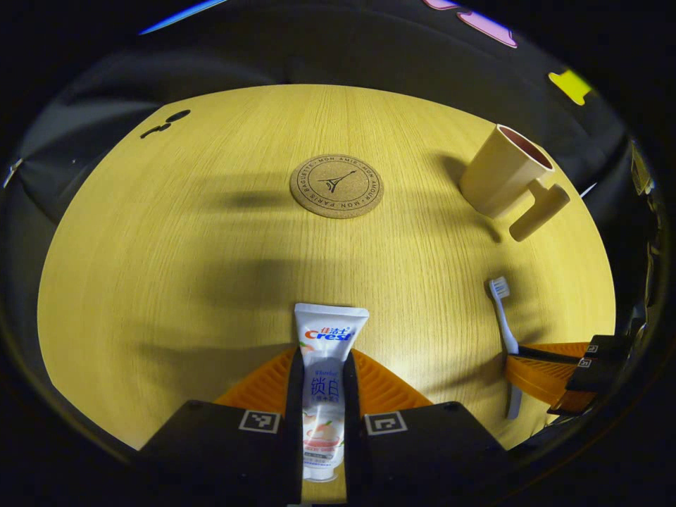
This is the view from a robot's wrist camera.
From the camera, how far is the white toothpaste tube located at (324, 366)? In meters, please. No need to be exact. 0.12 meters
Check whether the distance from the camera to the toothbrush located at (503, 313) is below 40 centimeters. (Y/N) Y
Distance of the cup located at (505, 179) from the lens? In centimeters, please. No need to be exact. 16 centimeters
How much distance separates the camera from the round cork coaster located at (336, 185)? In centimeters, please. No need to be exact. 20 centimeters
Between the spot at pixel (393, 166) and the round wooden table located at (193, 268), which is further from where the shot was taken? The spot at pixel (393, 166)
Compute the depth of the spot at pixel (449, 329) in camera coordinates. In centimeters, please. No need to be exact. 16 centimeters
